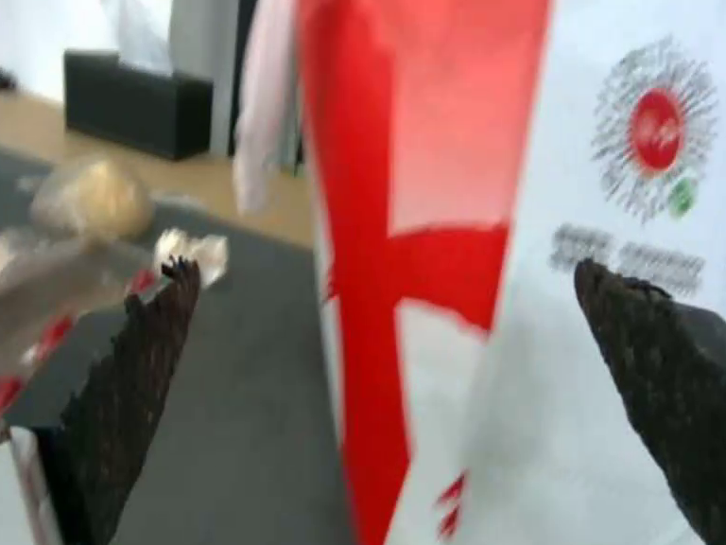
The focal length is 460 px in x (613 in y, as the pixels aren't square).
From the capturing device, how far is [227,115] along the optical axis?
101.9 cm

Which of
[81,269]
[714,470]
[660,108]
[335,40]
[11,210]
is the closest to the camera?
[714,470]

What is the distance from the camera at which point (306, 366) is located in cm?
39.8

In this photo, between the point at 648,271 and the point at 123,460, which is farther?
the point at 648,271

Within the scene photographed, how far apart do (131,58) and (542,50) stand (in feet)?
2.585

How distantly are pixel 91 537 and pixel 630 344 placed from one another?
116 mm

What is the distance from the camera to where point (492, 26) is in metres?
0.162

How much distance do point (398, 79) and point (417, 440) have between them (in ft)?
0.354

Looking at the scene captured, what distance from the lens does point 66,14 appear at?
2.779 ft

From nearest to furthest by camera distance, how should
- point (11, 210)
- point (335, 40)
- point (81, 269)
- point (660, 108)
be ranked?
point (660, 108) → point (335, 40) → point (81, 269) → point (11, 210)

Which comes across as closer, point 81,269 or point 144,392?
point 144,392

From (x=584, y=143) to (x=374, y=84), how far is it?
0.079m

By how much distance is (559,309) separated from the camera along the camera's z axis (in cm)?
16.9

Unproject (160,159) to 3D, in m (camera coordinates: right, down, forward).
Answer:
(-0.333, -0.139, 0.749)

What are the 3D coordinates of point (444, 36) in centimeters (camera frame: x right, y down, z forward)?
(3.0, -6.5, 16.9)

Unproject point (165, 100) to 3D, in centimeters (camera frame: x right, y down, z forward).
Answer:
(-31.1, -20.3, 71.9)

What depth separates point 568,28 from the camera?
0.157 meters

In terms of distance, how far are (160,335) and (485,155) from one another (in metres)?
0.116

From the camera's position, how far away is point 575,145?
0.528 feet

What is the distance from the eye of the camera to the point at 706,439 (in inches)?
3.40

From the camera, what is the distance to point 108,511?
0.087m

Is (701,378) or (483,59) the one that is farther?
(483,59)

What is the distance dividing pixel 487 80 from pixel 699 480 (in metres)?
0.112
